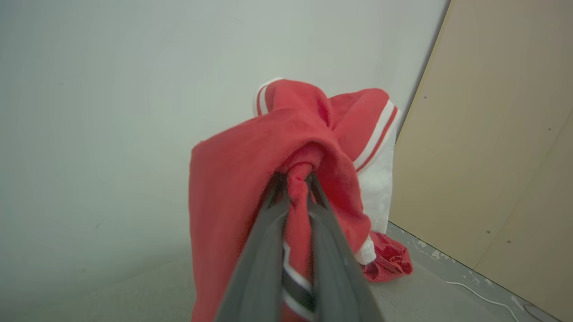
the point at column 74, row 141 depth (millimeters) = 311
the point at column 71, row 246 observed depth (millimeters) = 352
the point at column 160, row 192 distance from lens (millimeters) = 435
